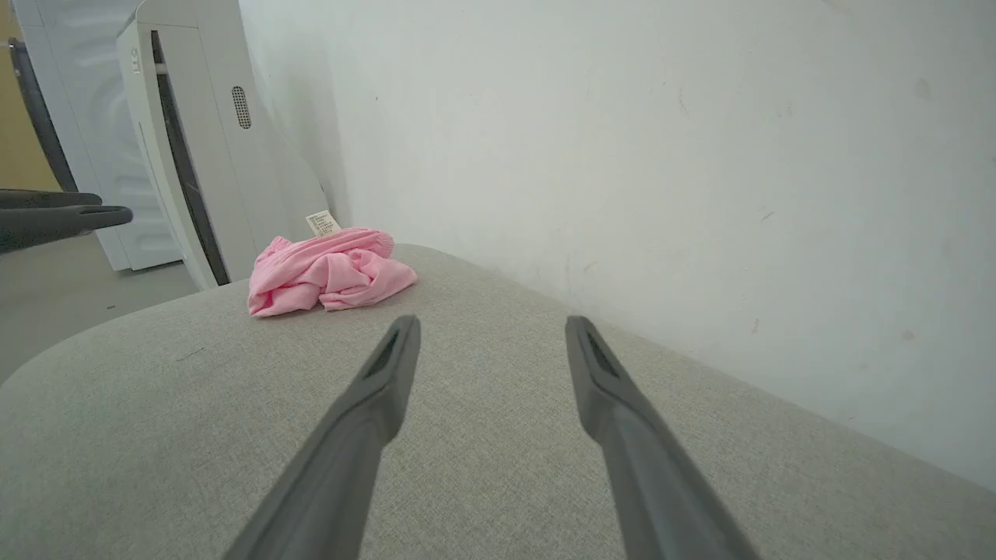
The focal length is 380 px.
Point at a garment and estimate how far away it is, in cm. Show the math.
Location: (326, 273)
Endpoints: (325, 237), (334, 310)
Size in pixels = √((334 − 325)² + (310 − 237)²) = 74 px
Physical size ≈ 7.7 cm
Distance = focal length × physical size ÷ size in pixels = 380 × 7.7 ÷ 74 = 39.5 cm
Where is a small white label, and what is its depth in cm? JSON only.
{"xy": [322, 223], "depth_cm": 40.1}
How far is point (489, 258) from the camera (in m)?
0.747
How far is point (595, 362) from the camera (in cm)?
8.8
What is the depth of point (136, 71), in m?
0.750
